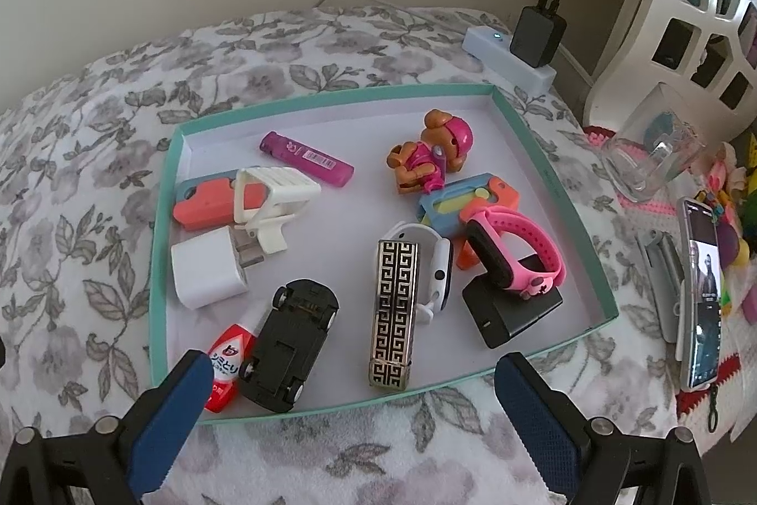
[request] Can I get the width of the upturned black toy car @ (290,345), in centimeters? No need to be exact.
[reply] 4 centimeters wide.
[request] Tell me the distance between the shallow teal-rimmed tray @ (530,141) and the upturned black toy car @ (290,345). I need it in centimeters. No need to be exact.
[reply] That's roughly 24 centimeters.
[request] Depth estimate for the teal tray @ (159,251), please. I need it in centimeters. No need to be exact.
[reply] 20 centimeters or so.
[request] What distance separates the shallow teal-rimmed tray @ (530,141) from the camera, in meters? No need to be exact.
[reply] 0.25 meters or so.
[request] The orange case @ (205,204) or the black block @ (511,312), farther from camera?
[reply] The orange case is the farther one.
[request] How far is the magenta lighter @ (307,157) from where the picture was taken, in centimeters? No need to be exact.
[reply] Close to 25 centimeters.
